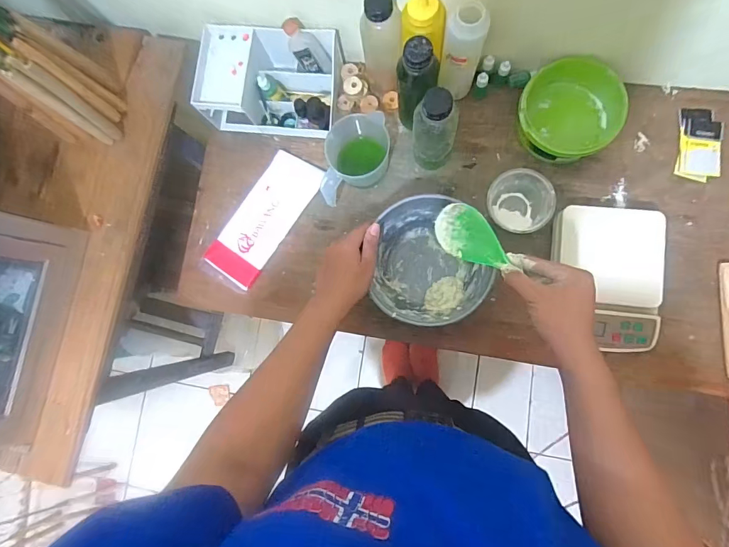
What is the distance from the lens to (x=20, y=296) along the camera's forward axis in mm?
630

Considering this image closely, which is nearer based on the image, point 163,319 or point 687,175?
point 687,175

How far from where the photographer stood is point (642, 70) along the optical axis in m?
0.670

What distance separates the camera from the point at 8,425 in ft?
2.126

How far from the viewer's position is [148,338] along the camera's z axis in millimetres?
1439

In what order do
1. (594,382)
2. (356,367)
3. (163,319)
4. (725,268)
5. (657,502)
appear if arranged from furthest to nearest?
1. (356,367)
2. (163,319)
3. (725,268)
4. (594,382)
5. (657,502)

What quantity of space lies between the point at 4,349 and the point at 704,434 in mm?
1243

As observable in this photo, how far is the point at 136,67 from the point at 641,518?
3.118 ft

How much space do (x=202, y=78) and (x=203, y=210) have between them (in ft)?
0.745

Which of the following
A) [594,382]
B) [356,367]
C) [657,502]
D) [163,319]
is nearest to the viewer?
[657,502]

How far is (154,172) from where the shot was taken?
708 millimetres

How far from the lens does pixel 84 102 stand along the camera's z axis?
0.632m

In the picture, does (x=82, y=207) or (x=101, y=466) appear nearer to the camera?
(x=82, y=207)

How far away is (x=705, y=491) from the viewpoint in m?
0.765

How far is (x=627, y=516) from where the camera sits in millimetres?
360

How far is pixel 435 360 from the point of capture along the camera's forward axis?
1.365 m

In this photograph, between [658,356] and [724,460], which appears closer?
[658,356]

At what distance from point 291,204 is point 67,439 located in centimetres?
54.5

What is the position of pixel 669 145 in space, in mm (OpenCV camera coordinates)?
(507, -212, 669)

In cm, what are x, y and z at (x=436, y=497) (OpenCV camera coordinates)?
(5.3, 16.4, 29.6)

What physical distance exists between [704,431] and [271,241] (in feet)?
2.978

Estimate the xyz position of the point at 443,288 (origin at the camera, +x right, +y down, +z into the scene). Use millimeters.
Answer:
(130, 25, 665)

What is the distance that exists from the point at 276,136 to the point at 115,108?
0.891 ft
